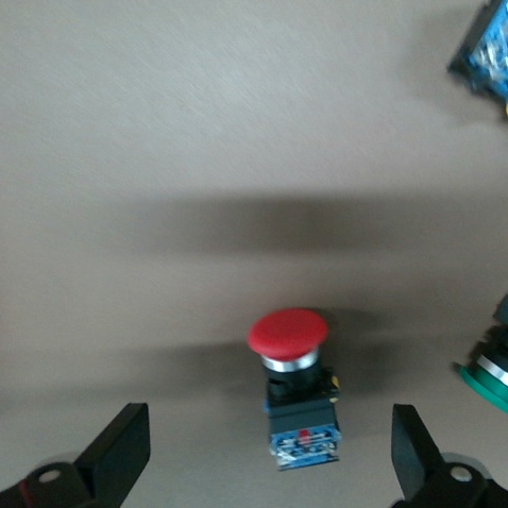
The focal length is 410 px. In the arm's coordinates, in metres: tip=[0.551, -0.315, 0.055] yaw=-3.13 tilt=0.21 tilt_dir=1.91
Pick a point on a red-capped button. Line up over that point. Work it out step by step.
Red-capped button: at (286, 335)
Where the gripper would land: (271, 367)
Gap right in the image ~ 0.008 m
Gap up in the image ~ 0.015 m
Image right, in the arm's axes = (cos(yaw), sin(yaw)) = (cos(-3.13), sin(-3.13)) = (-1.000, -0.012)
Image up, in the arm's axes = (-sin(yaw), cos(yaw)) = (0.012, -1.000)
Move = gap right * image right + gap up * image up = 0.008 * (-1.000, -0.012) + 0.015 * (0.012, -1.000) = (-0.008, -0.015) m
Target = tip + move = (0.551, -0.315) + (-0.008, -0.015) = (0.543, -0.330) m
Length of the move = sqrt((-0.008)**2 + (-0.015)**2) = 0.017 m
Already lined up (within 0.02 m)? 0.017 < 0.02, so yes
